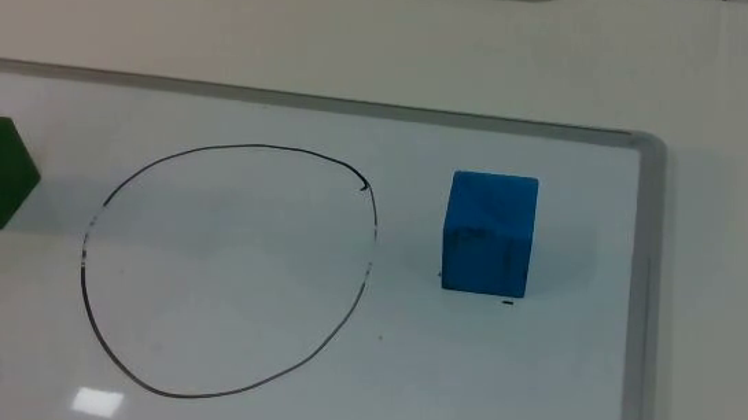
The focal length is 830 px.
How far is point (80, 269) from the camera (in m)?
0.50
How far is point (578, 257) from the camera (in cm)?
50.4
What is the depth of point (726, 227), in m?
0.53
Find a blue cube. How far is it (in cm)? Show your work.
Location: (490, 234)
Opposite edges: (480, 293), (496, 175)
Size in the image = √((496 − 480)² + (293 − 175)²) = 119 px
Real size ≈ 6.8 cm
Depth = focal length × real size / size in the image = 830 × 6.8 / 119 = 47.4 cm
